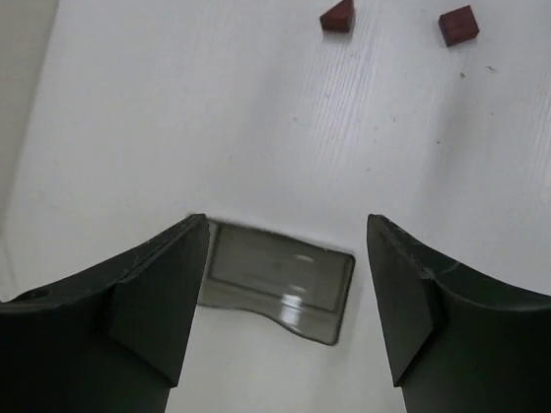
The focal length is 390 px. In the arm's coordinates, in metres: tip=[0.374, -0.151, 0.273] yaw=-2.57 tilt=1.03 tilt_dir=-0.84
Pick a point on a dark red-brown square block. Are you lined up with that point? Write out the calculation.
Dark red-brown square block: at (457, 24)
Where the gripper would land if lowered vertically: (358, 225)
Error right in the picture ≈ 0.103 m
Error up in the picture ≈ 0.194 m
Picture right, in the arm's axes = (cos(yaw), sin(yaw)) = (cos(-2.57), sin(-2.57)) = (-0.841, -0.541)
Picture up, in the arm's axes = (-sin(yaw), cos(yaw)) = (0.541, -0.841)
Move = error right · picture right + error up · picture up = 0.103 · (-0.841, -0.541) + 0.194 · (0.541, -0.841) = (0.018, -0.219) m
Target = tip + move = (0.374, -0.151) + (0.018, -0.219) = (0.392, -0.370) m
Length of the move = √(0.018² + (-0.219)²) = 0.220 m
Lined up (within 0.02 m)? 0.220 ≥ 0.02, so no
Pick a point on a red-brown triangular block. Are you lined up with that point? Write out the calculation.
Red-brown triangular block: at (337, 19)
Where the gripper would land if lowered vertically: (358, 225)
Error right in the picture ≈ -0.011 m
Error up in the picture ≈ 0.202 m
Picture right, in the arm's axes = (cos(yaw), sin(yaw)) = (cos(-2.57), sin(-2.57)) = (-0.841, -0.541)
Picture up, in the arm's axes = (-sin(yaw), cos(yaw)) = (0.541, -0.841)
Move = error right · picture right + error up · picture up = -0.011 · (-0.841, -0.541) + 0.202 · (0.541, -0.841) = (0.119, -0.164) m
Target = tip + move = (0.374, -0.151) + (0.119, -0.164) = (0.493, -0.315) m
Length of the move = √(0.119² + (-0.164)²) = 0.203 m
Lined up (within 0.02 m)? 0.203 ≥ 0.02, so no
